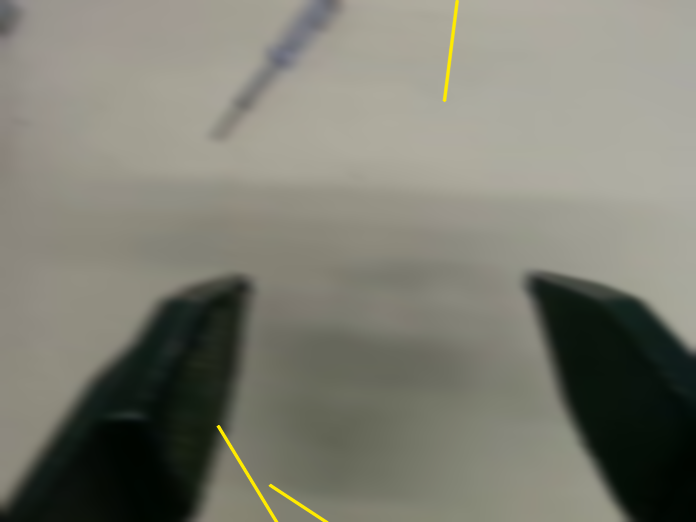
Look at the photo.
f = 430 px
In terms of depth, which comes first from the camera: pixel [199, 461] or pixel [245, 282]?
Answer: Pixel [199, 461]
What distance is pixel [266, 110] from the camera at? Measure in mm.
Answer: 208 mm
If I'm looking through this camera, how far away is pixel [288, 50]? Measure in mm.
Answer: 227 mm
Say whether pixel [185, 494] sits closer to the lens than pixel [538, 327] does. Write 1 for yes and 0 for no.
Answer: 1
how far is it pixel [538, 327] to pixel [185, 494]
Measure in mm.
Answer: 76 mm
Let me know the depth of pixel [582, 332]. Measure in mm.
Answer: 78 mm
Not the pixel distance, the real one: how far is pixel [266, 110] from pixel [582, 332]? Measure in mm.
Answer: 177 mm
